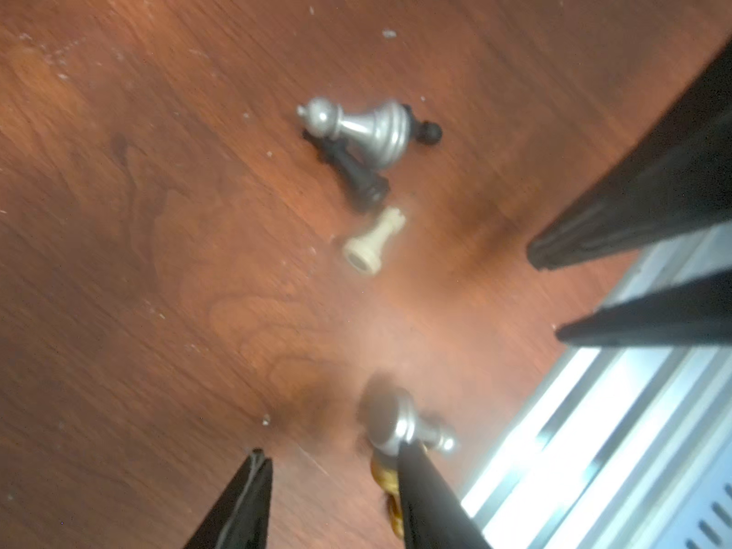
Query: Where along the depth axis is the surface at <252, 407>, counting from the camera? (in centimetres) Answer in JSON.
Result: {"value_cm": 13.4}
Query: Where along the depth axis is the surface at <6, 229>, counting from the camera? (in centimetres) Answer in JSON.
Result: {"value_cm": 11.7}
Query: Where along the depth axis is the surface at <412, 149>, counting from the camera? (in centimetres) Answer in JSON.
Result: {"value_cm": 14.7}
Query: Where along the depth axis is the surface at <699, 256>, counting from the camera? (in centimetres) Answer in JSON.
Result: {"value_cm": 17.3}
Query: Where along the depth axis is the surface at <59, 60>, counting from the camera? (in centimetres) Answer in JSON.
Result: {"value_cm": 12.0}
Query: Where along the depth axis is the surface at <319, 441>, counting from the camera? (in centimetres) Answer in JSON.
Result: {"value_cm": 13.9}
